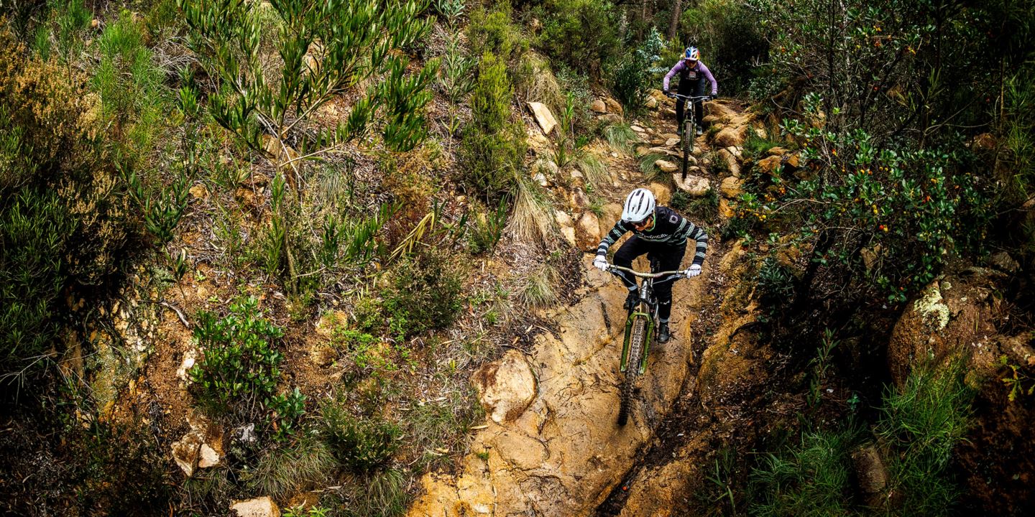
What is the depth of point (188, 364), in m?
4.770
